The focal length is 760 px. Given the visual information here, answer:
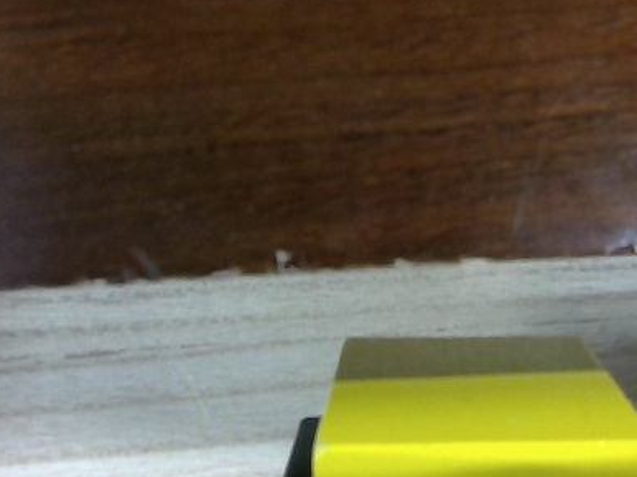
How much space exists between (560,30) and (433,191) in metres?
0.032

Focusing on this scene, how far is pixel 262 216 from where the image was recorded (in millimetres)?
117

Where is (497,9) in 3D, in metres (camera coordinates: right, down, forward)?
(0.027, -0.035, 0.113)

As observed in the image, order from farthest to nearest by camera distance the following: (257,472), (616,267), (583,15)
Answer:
(616,267) → (257,472) → (583,15)

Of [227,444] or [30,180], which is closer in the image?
[30,180]

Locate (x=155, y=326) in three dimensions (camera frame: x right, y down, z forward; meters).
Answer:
(-0.042, 0.023, 0.209)

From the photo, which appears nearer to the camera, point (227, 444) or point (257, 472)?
point (257, 472)

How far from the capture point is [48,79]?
117 mm

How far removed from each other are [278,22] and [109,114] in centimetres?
2.9

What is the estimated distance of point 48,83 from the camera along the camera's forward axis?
0.117m

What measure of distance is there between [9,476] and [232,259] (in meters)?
0.131

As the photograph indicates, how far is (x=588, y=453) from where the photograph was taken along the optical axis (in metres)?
0.108

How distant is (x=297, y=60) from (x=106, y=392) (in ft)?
0.420

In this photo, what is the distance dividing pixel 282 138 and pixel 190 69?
0.017 m

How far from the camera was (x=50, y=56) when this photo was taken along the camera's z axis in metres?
0.117

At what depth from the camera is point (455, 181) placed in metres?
0.116

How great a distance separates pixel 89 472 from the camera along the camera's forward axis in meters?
0.214

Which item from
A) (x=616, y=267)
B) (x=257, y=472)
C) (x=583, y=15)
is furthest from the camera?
(x=616, y=267)

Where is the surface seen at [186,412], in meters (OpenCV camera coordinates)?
(-0.034, 0.046, 0.211)

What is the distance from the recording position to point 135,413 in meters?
0.212

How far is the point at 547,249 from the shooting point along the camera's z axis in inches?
4.56

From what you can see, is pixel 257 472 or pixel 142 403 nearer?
pixel 257 472
